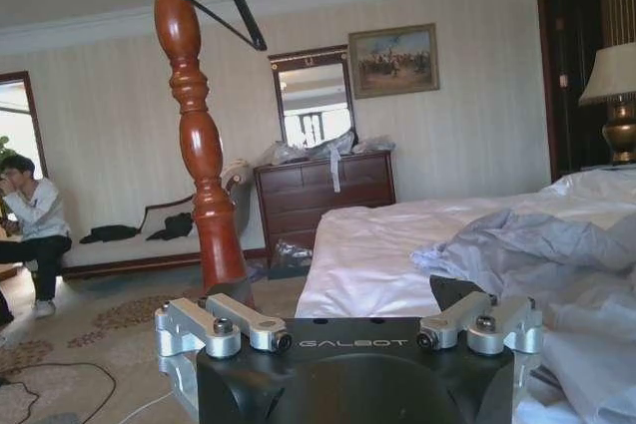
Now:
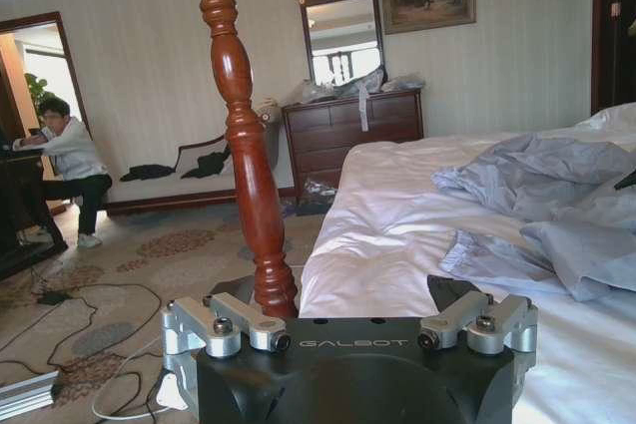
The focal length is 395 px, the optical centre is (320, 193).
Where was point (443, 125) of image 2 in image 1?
[414, 185]
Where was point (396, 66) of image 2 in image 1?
[366, 128]
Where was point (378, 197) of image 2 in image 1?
[357, 277]
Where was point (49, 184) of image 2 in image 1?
[2, 245]
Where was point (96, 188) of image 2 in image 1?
[53, 251]
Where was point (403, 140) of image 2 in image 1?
[377, 204]
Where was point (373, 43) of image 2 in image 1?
[343, 104]
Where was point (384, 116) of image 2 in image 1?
[356, 177]
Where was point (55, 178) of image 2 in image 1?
[8, 238]
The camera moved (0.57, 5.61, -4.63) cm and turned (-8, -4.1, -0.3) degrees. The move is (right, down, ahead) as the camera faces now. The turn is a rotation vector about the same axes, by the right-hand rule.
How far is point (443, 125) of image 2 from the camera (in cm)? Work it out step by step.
Match in image 1: (414, 185)
Lens distortion: small
Without the rotation = (414, 185) rotated by (8, 4.1, 0.3) degrees = (446, 129)
Shift in y = 129 - 125 = 4 px, too small to triangulate
Depth ≈ 375.6 cm
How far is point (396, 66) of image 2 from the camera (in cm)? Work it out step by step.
Match in image 1: (366, 128)
Lens distortion: small
Without the rotation = (366, 128) rotated by (8, 4.1, 0.3) degrees = (398, 69)
Shift in y = 69 - 66 = 3 px, too small to triangulate
Depth ≈ 367.0 cm
